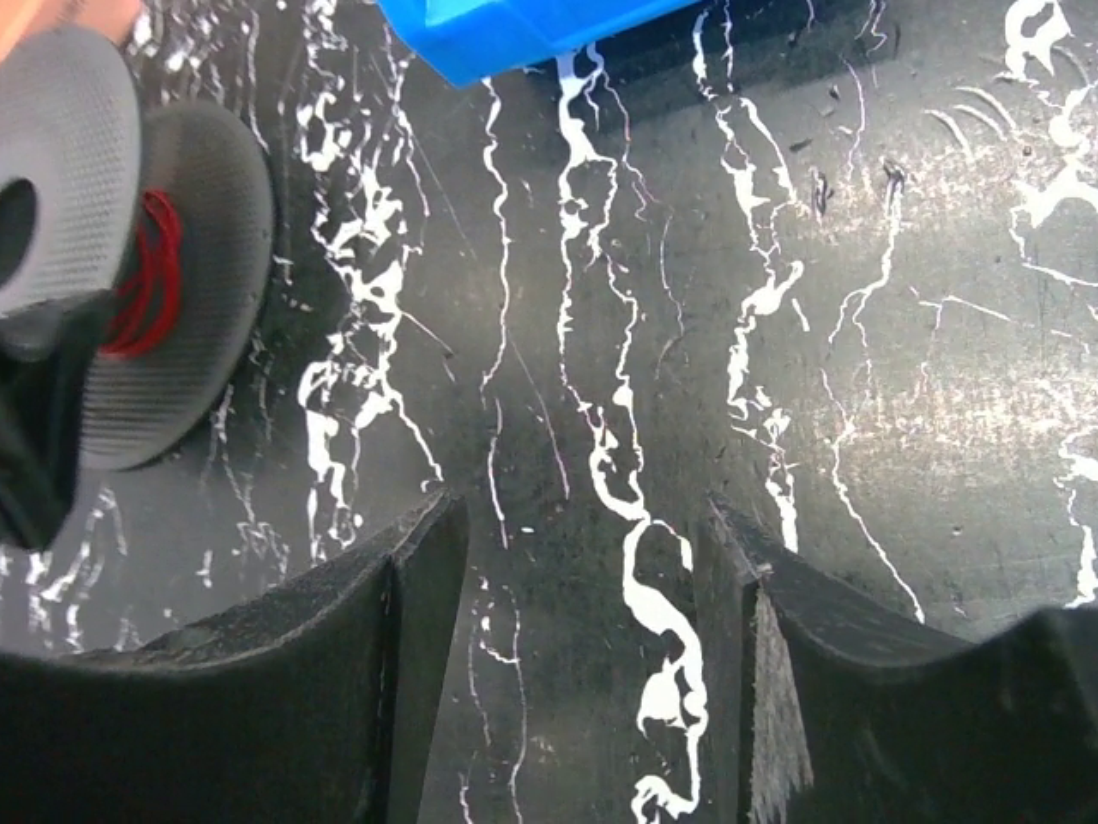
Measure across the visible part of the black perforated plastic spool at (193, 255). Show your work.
True size ≈ 18.0 cm
Opposite edges: (149, 459), (226, 111)
Size in pixels = √((226 - 149)² + (459 - 111)²) = 356 px
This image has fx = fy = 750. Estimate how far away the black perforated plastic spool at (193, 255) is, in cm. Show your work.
Distance = focal length × true size / size in pixels = 750 × 18.0 / 356 = 37.9 cm
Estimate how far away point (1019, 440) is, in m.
0.198
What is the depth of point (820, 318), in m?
0.227
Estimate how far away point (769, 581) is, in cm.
9.3
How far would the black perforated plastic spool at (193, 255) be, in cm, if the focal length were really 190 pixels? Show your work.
Distance = focal length × true size / size in pixels = 190 × 18.0 / 356 = 9.6 cm
